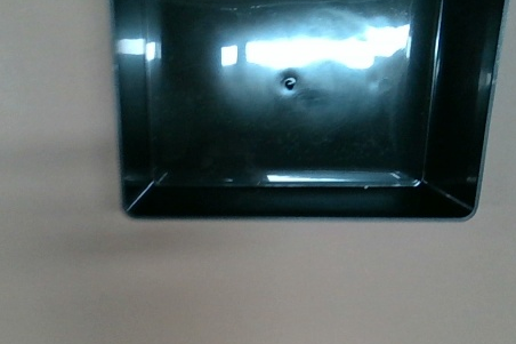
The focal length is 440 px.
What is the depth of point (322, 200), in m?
0.456
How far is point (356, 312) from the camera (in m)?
0.530
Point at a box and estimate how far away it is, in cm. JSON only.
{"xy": [292, 200], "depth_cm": 45.8}
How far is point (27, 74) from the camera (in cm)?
47.2
